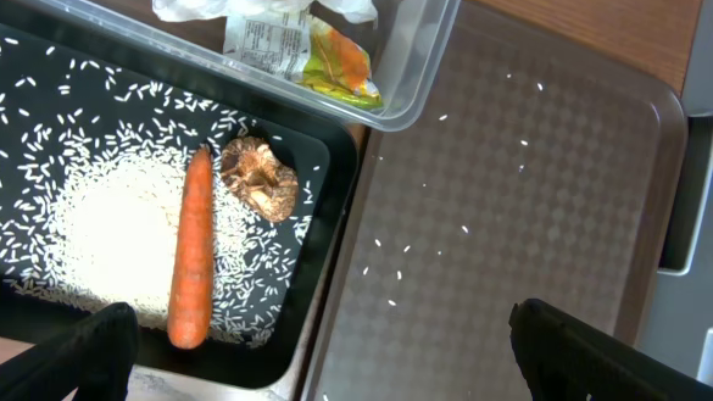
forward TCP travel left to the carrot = 14.1 centimetres
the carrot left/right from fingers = left: 8.7 centimetres
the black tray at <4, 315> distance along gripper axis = 11.5 centimetres
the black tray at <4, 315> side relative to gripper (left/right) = left
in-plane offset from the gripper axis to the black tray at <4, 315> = left: 20.4 centimetres, then down: 11.3 centimetres
